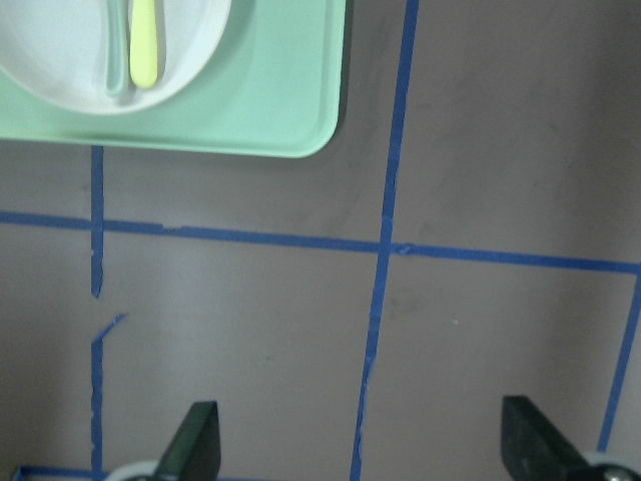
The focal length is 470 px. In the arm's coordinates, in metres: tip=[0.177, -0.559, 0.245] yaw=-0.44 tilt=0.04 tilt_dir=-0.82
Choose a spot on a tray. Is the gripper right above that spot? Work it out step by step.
Tray: pixel (263, 99)
Going straight down, the gripper lands at: (327, 275)
Offset right in the picture: about -0.049 m
Offset up in the picture: about 0.146 m
Picture right, in the arm's axes = (cos(yaw), sin(yaw)) = (cos(-0.44), sin(-0.44)) = (0.905, -0.426)
Picture up, in the arm's axes = (-sin(yaw), cos(yaw)) = (0.426, 0.905)
Move = offset right * picture right + offset up * picture up = -0.049 * (0.905, -0.426) + 0.146 * (0.426, 0.905) = (0.018, 0.153) m
Goal = tip + move = (0.177, -0.559) + (0.018, 0.153) = (0.195, -0.406) m
Length of the move = sqrt(0.018^2 + 0.153^2) = 0.154 m
Lined up (within 0.02 m)? 0.154 >= 0.02, so no
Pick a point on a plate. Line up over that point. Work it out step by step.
Plate: pixel (52, 39)
Going straight down, the gripper lands at: (327, 275)
Offset right in the picture: about -0.209 m
Offset up in the picture: about 0.193 m
Picture right, in the arm's axes = (cos(yaw), sin(yaw)) = (cos(-0.44), sin(-0.44)) = (0.905, -0.426)
Picture up, in the arm's axes = (-sin(yaw), cos(yaw)) = (0.426, 0.905)
Move = offset right * picture right + offset up * picture up = -0.209 * (0.905, -0.426) + 0.193 * (0.426, 0.905) = (-0.107, 0.264) m
Goal = tip + move = (0.177, -0.559) + (-0.107, 0.264) = (0.070, -0.295) m
Length of the move = sqrt((-0.107)^2 + 0.264^2) = 0.285 m
Lined up to begin with (within 0.02 m)? 0.285 >= 0.02, so no
